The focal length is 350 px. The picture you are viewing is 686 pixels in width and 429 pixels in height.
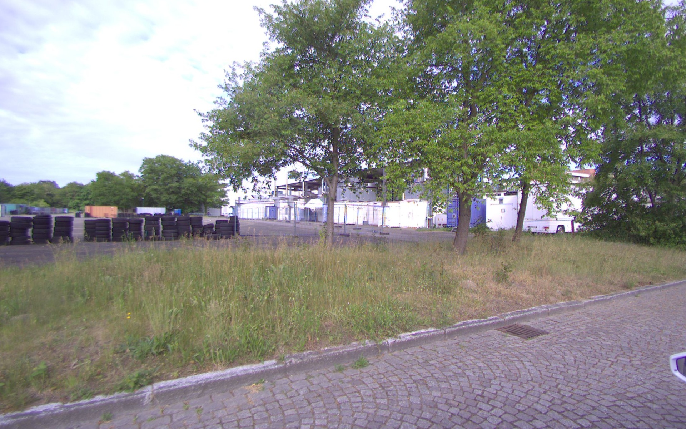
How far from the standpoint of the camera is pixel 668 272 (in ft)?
29.0

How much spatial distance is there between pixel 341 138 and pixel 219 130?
3.55 m

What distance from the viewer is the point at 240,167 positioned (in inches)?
395

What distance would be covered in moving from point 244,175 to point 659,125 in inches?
581

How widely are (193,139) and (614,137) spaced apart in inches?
618

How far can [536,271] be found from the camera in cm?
791

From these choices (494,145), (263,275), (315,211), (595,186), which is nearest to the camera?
(263,275)

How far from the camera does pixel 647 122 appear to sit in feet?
43.3

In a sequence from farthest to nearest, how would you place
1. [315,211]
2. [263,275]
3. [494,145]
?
[315,211] → [494,145] → [263,275]

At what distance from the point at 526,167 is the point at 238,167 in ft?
24.7

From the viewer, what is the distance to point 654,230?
13.2m

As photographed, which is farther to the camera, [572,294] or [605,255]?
[605,255]

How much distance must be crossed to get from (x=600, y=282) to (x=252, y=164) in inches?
324

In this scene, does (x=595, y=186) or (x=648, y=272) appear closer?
(x=648, y=272)

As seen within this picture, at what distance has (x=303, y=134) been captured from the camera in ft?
29.6

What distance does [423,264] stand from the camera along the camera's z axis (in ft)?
25.9

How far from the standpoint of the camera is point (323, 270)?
6230 millimetres

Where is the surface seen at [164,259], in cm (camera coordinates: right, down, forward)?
(-325, 73, 630)

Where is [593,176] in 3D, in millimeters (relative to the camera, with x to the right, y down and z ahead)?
(10444, -1636, 14834)

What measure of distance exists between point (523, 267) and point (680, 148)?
29.8ft

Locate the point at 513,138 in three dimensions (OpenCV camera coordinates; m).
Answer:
(3.97, -1.78, 8.32)

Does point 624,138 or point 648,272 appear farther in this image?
point 624,138

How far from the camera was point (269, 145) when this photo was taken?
823 cm
